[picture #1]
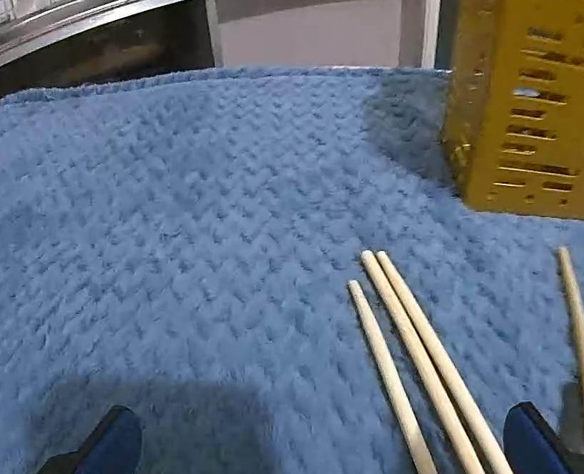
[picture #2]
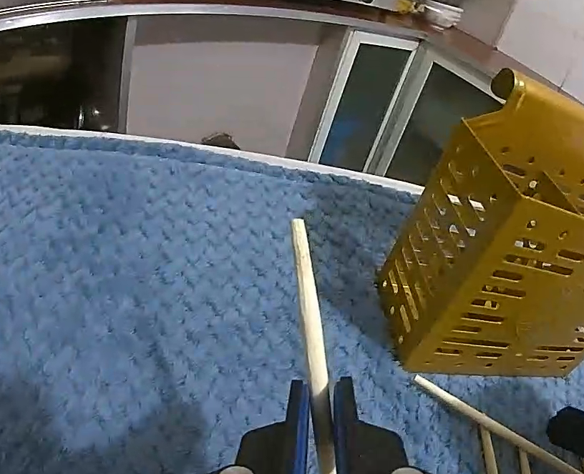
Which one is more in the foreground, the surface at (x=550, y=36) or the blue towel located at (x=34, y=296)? The blue towel located at (x=34, y=296) is closest.
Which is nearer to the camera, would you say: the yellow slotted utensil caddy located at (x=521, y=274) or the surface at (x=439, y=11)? Going with the yellow slotted utensil caddy located at (x=521, y=274).
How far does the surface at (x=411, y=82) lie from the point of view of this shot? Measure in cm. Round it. Maybe 133 cm.
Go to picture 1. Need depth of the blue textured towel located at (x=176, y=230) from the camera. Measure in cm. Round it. Roughly 23 cm from the viewpoint.
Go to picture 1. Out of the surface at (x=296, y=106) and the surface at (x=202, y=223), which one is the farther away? The surface at (x=296, y=106) is deeper.
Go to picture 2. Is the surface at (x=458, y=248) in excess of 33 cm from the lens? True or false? False.
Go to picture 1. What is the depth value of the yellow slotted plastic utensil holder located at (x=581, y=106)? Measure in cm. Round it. I'd estimate 18 cm.
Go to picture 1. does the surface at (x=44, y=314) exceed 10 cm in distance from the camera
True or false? True.
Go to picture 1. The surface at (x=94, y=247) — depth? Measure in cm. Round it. 23 cm or so.
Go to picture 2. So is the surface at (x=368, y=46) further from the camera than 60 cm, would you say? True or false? True.
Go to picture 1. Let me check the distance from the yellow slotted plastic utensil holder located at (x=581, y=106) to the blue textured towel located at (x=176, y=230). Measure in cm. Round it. Around 22 cm.
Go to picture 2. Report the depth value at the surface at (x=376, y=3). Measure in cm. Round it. I'd estimate 113 cm.
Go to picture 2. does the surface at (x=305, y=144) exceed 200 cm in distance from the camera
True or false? False.
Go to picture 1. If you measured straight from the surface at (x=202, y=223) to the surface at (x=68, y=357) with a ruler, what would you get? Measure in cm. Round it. Roughly 10 cm.
